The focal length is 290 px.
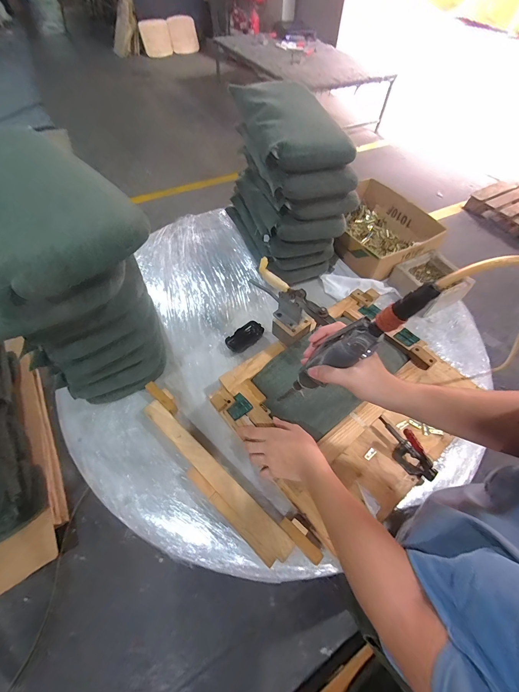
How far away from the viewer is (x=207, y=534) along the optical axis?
55.5 centimetres

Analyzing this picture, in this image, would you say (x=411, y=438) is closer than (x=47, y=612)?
Yes

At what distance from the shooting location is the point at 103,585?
1.151m

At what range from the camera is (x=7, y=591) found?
3.367 feet

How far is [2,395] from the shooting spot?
1181 millimetres

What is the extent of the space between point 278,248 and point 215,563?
2.371 feet

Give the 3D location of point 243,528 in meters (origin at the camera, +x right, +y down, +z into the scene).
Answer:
(-0.029, 0.334, 0.538)

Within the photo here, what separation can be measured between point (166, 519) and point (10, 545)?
0.982 meters

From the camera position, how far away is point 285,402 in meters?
0.638

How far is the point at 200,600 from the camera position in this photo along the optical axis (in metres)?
1.176

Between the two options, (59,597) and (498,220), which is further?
(498,220)

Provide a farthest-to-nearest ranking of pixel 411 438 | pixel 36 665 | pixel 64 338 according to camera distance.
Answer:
1. pixel 36 665
2. pixel 411 438
3. pixel 64 338

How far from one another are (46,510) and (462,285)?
1.666 m

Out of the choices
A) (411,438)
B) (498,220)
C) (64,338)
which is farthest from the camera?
(498,220)

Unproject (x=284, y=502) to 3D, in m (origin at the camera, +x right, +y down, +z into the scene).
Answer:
(0.050, 0.315, 0.592)

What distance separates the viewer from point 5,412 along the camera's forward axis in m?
1.152

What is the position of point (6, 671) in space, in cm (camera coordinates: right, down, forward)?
(-84.9, 109.2, 98.7)

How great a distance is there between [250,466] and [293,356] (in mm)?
261

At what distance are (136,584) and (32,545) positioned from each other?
0.422 meters

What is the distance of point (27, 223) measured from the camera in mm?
397

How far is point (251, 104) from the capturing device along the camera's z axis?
2.587 ft

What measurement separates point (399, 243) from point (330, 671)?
147.0 centimetres

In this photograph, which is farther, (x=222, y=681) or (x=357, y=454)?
(x=222, y=681)
